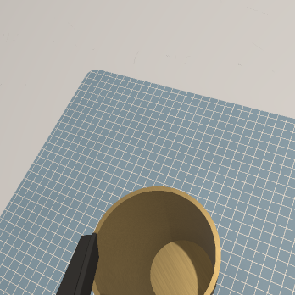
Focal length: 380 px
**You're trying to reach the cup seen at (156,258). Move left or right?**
Left

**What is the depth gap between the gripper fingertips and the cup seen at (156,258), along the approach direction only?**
13.8 centimetres

